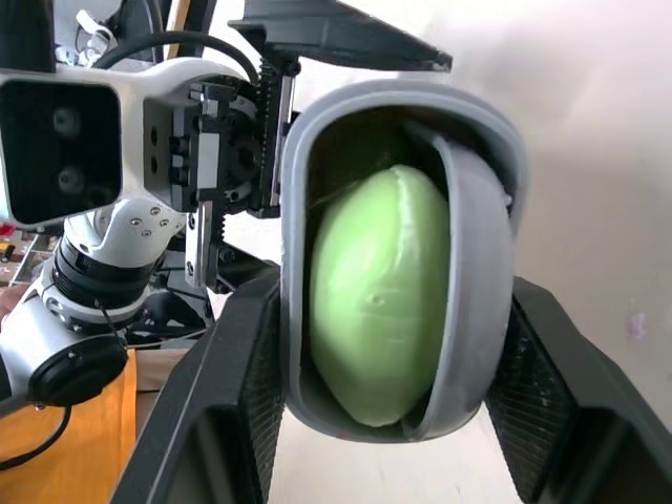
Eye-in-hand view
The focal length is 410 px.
<question>Could you check if the grey lid located at (x=473, y=294) is closer to the camera than 4.2cm? Write 1 for yes and 0 for no.</question>
<answer>0</answer>
<question>What's the camera depth reading for the green soap bar located at (x=378, y=306) in centimeters? Answer in a sentence.</question>
<answer>It's about 6.1cm away.</answer>
<question>i need the depth for pixel (x=36, y=132)
(in centimeters) Tell me briefly.</question>
<answer>12.1cm.</answer>
<question>Quick one: depth of pixel (x=265, y=119) in centimeters? Tell me briefly.</question>
<answer>Maybe 15.6cm.</answer>
<question>From this vantage point, how far off is pixel (x=498, y=263) in centimeters? Answer in a sentence.</question>
<answer>It's about 6.0cm away.</answer>
<question>Report the point-to-point distance between the green soap bar located at (x=378, y=306) and the grey lid located at (x=473, y=294). (in centimeters) Answer in a sentence.</question>
<answer>The distance is about 1.4cm.</answer>
